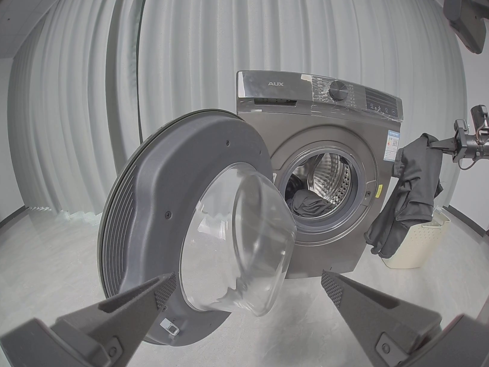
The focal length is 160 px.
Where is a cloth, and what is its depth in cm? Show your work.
Pixel: (306, 204)
Opposite edges: (293, 196), (323, 214)
Size in pixels = sqrt((323 - 293)^2 + (214 - 196)^2) = 35 px
Actual size ≈ 16.2 cm
Depth = focal length * actual size / size in pixels = 160 * 16.2 / 35 = 74.1 cm
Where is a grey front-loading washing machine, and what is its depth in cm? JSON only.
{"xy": [330, 133], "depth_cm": 43.6}
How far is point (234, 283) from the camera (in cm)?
19.4
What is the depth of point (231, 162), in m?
0.238
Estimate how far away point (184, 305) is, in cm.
18.4
